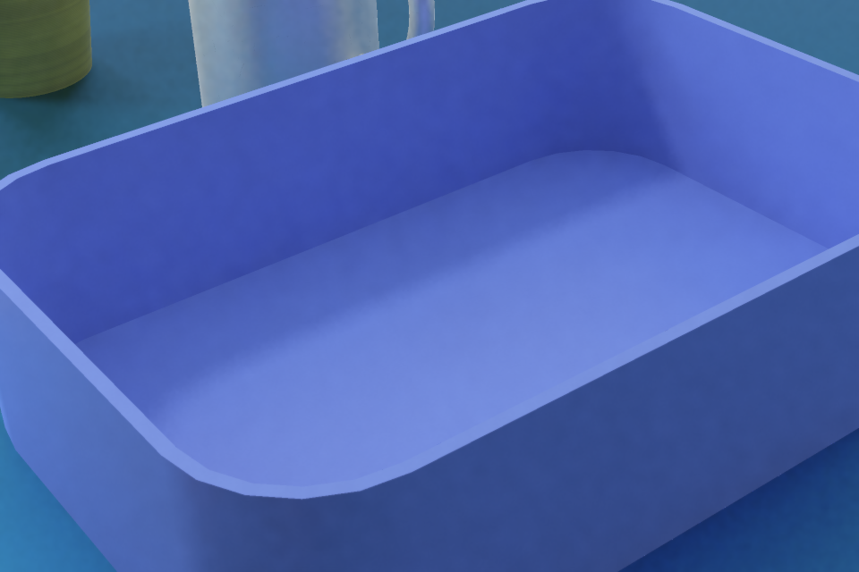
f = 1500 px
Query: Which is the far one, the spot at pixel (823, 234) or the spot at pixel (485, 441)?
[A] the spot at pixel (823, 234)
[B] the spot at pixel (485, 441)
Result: A
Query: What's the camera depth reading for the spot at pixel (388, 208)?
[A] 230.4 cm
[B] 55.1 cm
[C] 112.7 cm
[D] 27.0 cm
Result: B
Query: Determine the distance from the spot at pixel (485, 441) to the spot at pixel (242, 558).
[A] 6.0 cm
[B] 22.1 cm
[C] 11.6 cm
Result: A
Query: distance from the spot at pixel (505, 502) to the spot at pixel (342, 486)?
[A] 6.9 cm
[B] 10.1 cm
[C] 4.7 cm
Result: C
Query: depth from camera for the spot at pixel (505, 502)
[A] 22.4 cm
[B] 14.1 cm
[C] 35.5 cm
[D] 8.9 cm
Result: C
